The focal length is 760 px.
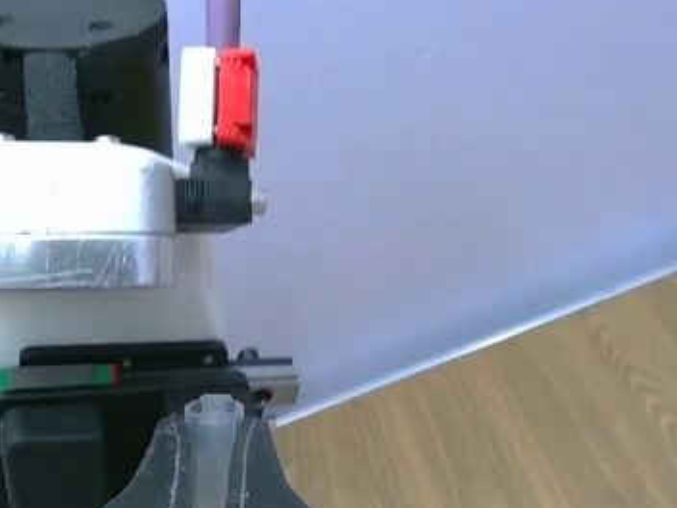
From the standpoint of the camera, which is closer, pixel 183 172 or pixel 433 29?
pixel 183 172

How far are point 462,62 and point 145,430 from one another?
1.599 ft

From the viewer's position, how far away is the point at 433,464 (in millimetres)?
601

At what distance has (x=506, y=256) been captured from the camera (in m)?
0.703

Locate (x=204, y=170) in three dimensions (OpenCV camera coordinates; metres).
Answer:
(-0.025, -0.015, 0.141)

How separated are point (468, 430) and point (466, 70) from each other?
0.923 ft

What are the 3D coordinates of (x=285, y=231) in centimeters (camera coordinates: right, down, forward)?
(-4.6, -1.8, 65.1)

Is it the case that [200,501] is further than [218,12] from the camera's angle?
No

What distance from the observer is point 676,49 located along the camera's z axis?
624 mm

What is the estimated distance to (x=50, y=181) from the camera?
124 mm

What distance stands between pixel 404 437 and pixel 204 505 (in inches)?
21.80

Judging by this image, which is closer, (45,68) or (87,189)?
(87,189)

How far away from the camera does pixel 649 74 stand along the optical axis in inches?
24.83

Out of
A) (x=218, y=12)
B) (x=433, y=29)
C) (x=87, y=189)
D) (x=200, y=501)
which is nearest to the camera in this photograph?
(x=200, y=501)

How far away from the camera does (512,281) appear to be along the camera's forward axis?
2.359 feet

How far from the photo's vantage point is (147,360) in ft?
0.569

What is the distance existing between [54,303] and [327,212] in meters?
0.487

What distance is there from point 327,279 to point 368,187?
0.095 m

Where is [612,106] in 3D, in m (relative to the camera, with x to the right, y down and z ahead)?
(0.215, -0.114, 0.640)

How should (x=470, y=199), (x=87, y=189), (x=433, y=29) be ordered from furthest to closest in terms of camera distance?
(x=470, y=199)
(x=433, y=29)
(x=87, y=189)

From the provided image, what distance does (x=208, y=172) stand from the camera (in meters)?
0.140

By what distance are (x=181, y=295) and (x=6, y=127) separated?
0.248 feet

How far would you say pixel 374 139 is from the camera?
620mm
